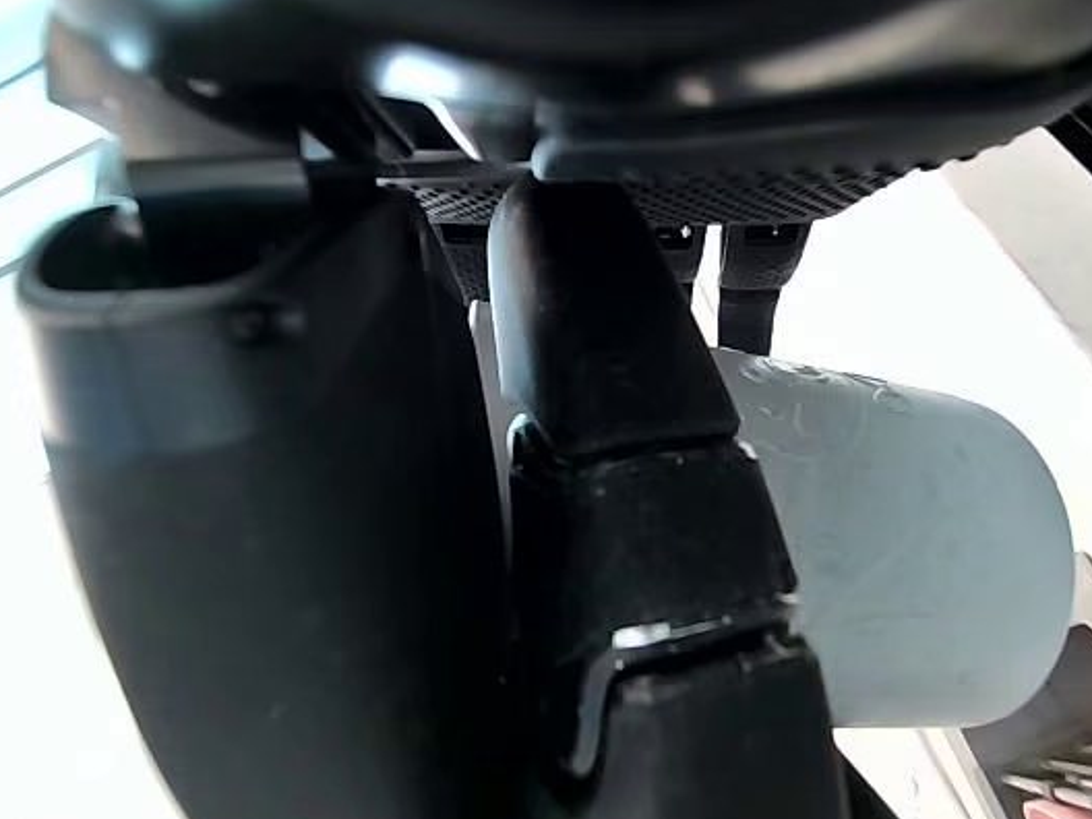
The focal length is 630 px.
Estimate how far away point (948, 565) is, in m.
0.095
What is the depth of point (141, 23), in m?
0.044
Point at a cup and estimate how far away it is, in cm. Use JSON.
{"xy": [917, 553], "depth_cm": 9.4}
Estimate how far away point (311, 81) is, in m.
0.048
